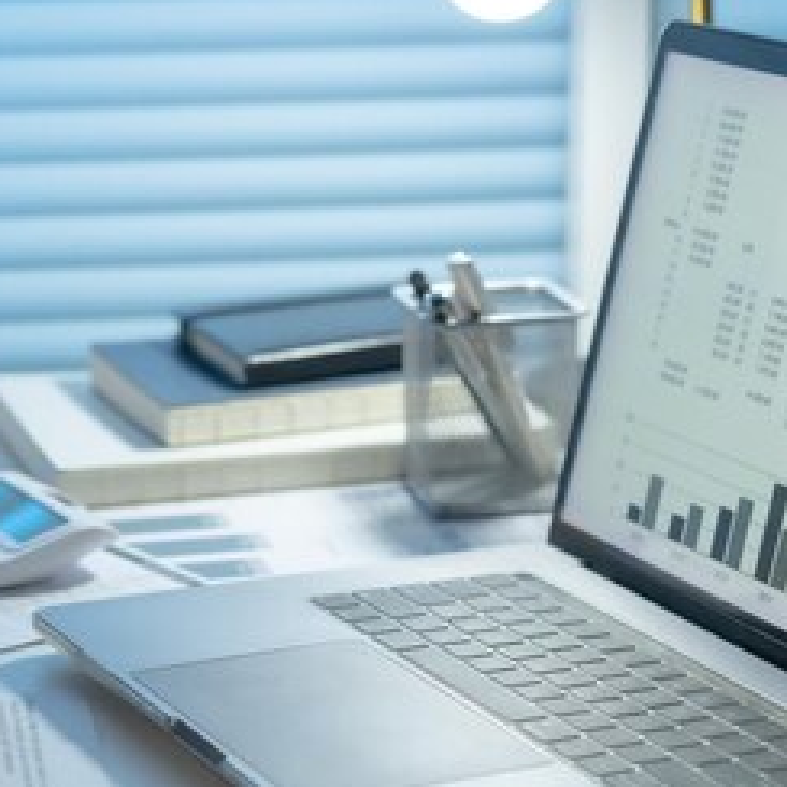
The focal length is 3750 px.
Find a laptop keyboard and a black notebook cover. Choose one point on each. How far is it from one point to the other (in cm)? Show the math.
Laptop keyboard: at (604, 691), depth ≈ 129.5 cm
Black notebook cover: at (298, 337), depth ≈ 165.6 cm
Difference in the image plane ≈ 17.6 cm
Depth difference = 165.6 - 129.5 = 36.1 cm
Total distance = √(difference in the image plane² + depth difference²) = √(17.6² + 36.1²) = 40.2 cm
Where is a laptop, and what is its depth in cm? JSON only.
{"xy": [733, 511], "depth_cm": 135.4}
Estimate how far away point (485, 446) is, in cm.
155.7
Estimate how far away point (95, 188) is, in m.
1.934
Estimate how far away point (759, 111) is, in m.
1.361
